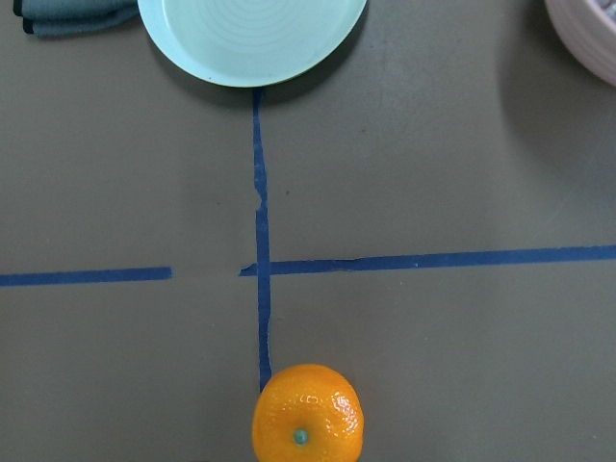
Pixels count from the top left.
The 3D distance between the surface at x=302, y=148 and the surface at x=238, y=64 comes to 8.5 centimetres.
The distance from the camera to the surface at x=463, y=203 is 32.7 centimetres.
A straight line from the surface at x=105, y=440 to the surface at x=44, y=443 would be 5.1 centimetres long.
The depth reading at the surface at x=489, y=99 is 33.2 centimetres.
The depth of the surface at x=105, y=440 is 34.1 centimetres.
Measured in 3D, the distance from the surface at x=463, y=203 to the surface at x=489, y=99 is 8.1 centimetres.
